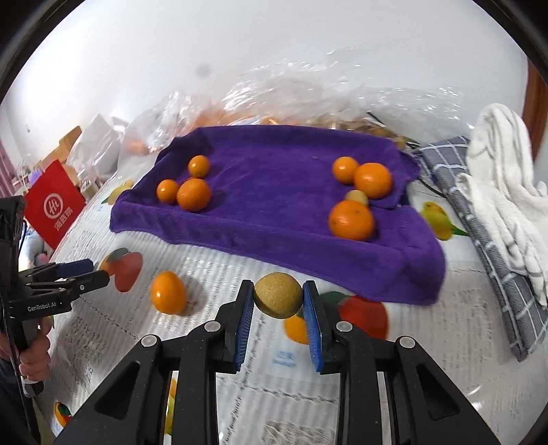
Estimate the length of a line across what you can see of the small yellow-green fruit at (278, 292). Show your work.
Real size: about 2.6 cm
Edge pixels: (278, 272), (278, 319)
Apparent size = 319 - 272 = 47 px
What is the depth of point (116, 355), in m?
0.13
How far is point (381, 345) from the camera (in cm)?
6.7
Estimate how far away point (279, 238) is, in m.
0.16
